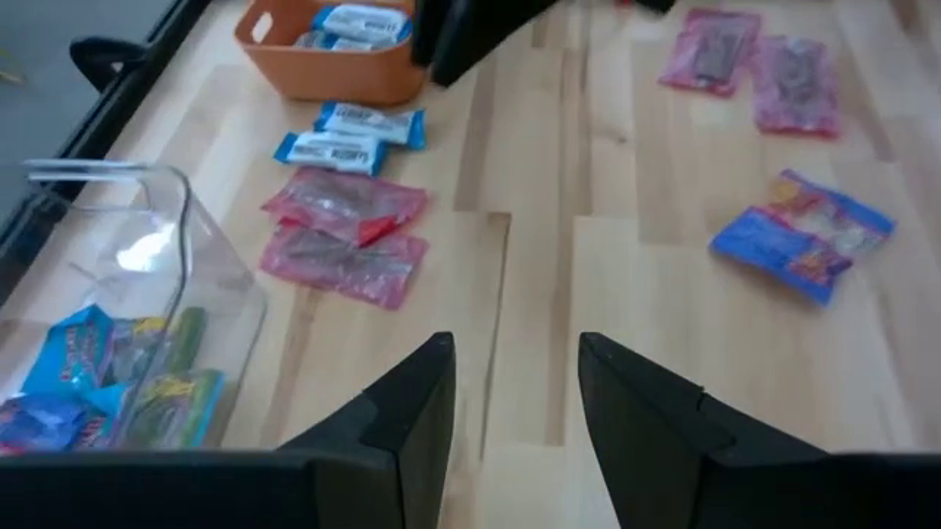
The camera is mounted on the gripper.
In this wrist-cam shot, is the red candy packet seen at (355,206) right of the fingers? No
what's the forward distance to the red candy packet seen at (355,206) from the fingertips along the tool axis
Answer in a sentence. In the gripper's forward direction, the gap from the tips to the red candy packet seen at (355,206) measures 24.7 centimeters.
